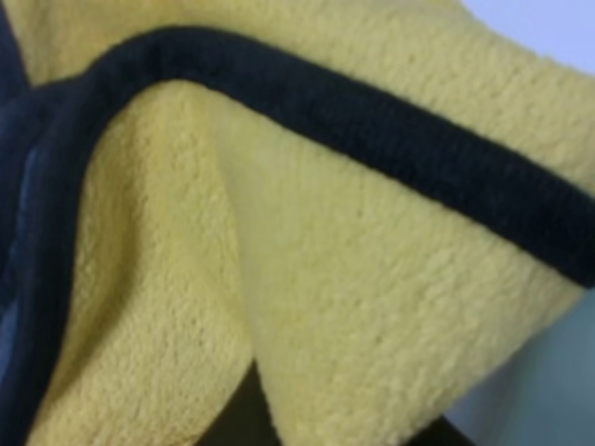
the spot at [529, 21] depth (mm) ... 186
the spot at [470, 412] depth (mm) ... 199
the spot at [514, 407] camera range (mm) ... 199
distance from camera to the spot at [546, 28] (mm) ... 186
